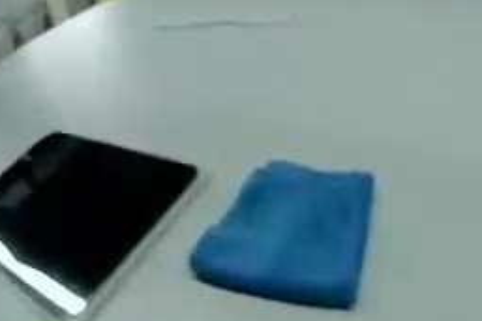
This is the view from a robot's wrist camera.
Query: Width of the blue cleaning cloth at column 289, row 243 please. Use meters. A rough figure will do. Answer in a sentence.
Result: The real width of the blue cleaning cloth at column 289, row 243 is roughly 0.09 m.
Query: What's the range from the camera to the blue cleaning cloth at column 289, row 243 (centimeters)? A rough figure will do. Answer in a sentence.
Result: The blue cleaning cloth at column 289, row 243 sits 22 cm from the camera.
